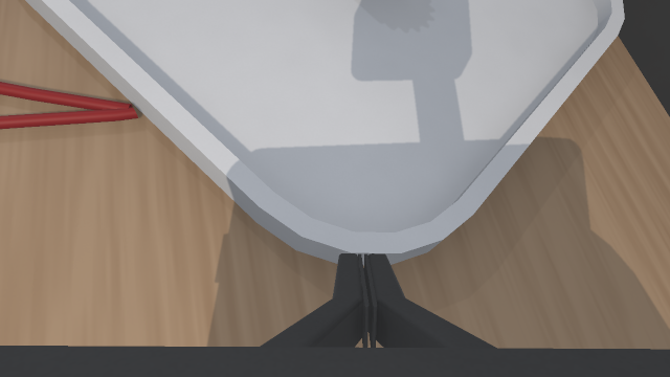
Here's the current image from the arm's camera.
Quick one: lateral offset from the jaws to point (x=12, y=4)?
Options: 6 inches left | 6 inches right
6 inches left
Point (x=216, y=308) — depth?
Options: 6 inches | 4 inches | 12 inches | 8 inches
6 inches
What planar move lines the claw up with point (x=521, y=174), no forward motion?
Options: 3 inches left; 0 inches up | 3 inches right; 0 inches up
3 inches right; 0 inches up
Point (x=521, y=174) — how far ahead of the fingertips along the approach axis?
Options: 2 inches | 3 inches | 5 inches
3 inches
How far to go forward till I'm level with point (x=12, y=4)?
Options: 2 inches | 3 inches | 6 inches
3 inches
